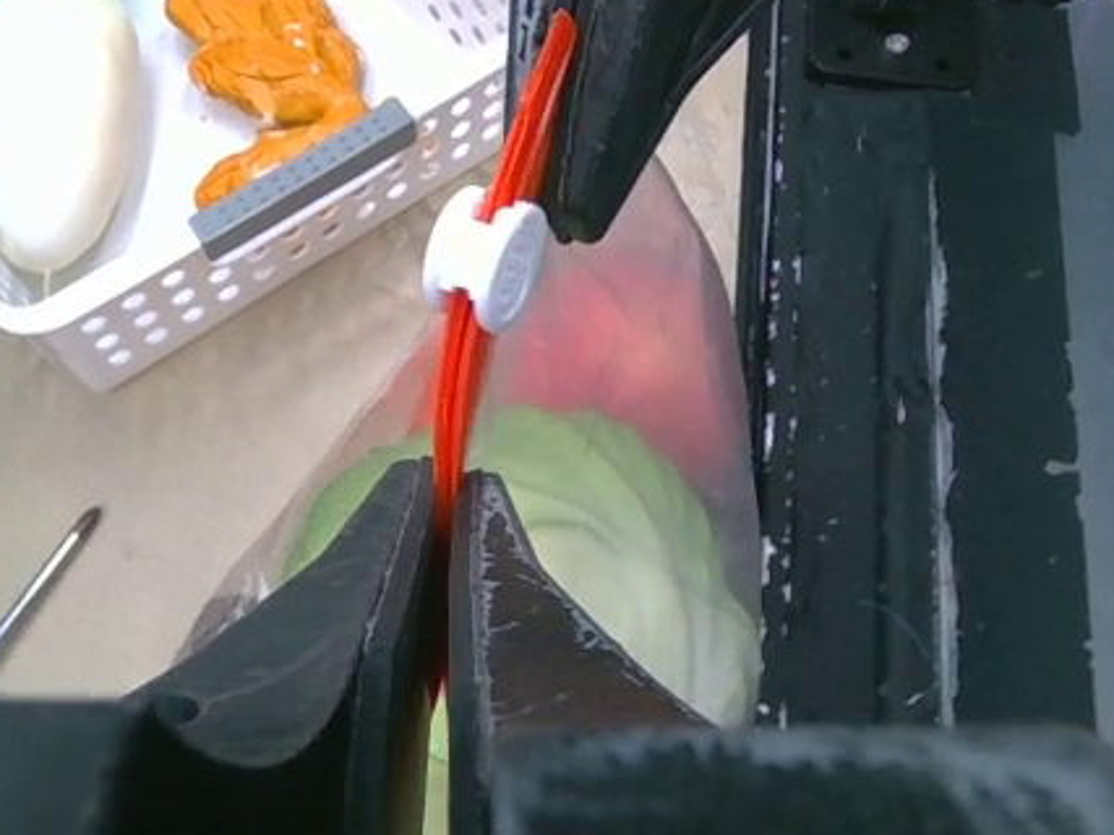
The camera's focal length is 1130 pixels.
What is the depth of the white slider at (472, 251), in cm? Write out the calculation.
Real span ≈ 1.4 cm
Opposite edges: (432, 235), (538, 278)
Apparent span = √((538 - 432)² + (278 - 235)²) = 114 px
Depth = focal length × real span / apparent span = 1130 × 1.4 / 114 = 13.9 cm
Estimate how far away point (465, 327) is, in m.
0.14
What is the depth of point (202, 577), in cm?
38.6
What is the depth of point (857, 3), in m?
0.48
